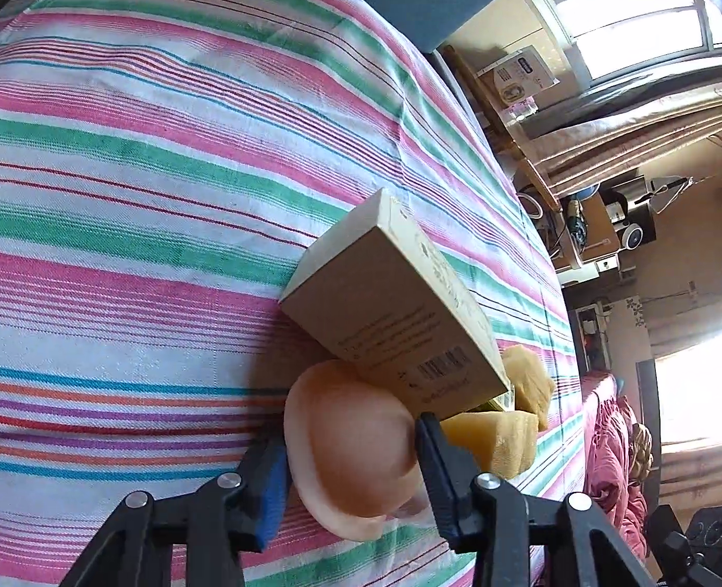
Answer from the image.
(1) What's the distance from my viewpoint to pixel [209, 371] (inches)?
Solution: 4 inches
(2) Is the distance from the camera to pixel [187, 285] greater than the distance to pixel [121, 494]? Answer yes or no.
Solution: yes
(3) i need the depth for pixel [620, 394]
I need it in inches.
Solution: 73 inches
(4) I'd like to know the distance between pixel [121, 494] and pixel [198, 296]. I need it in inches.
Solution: 3 inches
